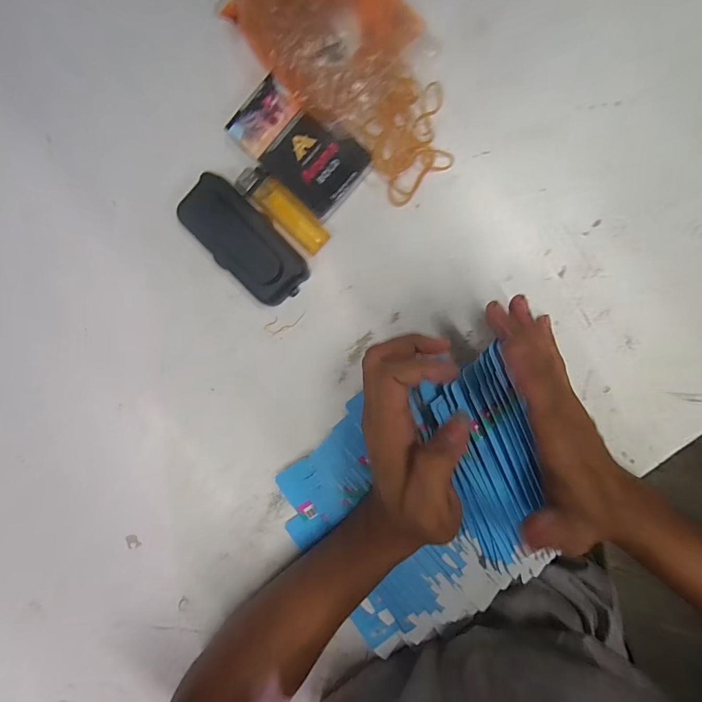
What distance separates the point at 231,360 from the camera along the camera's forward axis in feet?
1.023

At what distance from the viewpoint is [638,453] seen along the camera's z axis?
30.3 cm

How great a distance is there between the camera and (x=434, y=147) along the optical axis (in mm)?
283

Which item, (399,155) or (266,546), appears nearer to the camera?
(399,155)

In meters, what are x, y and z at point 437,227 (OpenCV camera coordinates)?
(0.068, -0.098, 0.290)

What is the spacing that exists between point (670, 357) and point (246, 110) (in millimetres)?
381

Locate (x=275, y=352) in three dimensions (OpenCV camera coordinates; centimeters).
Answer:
(-6.4, 0.2, 31.1)

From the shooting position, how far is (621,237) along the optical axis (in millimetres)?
286

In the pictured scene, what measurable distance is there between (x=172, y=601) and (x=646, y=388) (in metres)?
0.457

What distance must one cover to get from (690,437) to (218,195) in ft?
1.380

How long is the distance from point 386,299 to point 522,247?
114mm

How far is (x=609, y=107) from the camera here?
0.277 metres

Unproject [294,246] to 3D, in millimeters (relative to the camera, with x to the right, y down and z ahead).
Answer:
(-45, -84, 295)

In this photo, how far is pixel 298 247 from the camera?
295 millimetres

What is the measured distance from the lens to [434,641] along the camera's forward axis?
321 mm

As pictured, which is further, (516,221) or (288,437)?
(288,437)

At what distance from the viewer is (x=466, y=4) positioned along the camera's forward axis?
0.883ft

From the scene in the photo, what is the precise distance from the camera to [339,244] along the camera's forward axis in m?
0.294

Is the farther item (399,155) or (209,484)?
(209,484)

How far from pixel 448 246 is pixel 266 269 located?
0.144 meters

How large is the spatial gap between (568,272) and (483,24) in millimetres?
195
